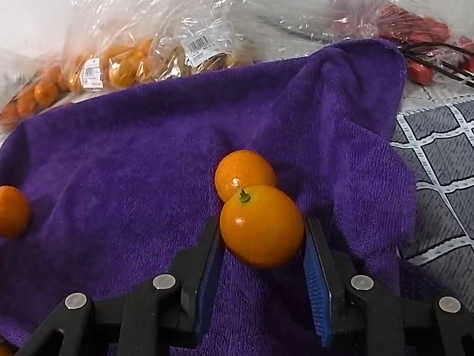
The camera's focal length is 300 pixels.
- Which is farther away in this picture, the purple towel @ (114, 173) or the oval orange fruit @ (261, 223)?
- the purple towel
- How wide does the hand have to open to take the oval orange fruit @ (261, 223)?
- 31 millimeters
